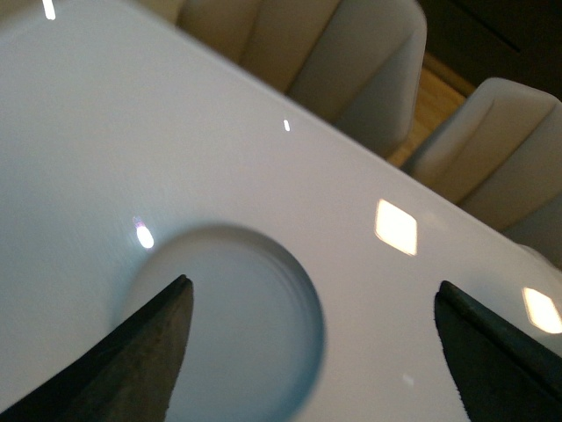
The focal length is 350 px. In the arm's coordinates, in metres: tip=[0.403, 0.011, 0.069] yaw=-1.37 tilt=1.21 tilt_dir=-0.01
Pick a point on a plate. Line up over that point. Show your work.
Plate: pixel (237, 326)
Where the gripper would land: (131, 401)
Offset right in the picture ≈ 0.080 m
Offset up in the picture ≈ 0.071 m
Picture right, in the arm's axes = (cos(yaw), sin(yaw)) = (cos(-1.37), sin(-1.37)) = (0.199, -0.980)
Picture up, in the arm's axes = (-sin(yaw), cos(yaw)) = (0.980, 0.199)
Move = offset right × picture right + offset up × picture up = 0.080 × (0.199, -0.980) + 0.071 × (0.980, 0.199) = (0.085, -0.064) m
Goal = tip + move = (0.403, 0.011) + (0.085, -0.064) = (0.488, -0.053) m
Length of the move = √(0.085² + (-0.064)²) = 0.106 m
Lined up before the move (within 0.02 m)? 0.106 ≥ 0.02, so no
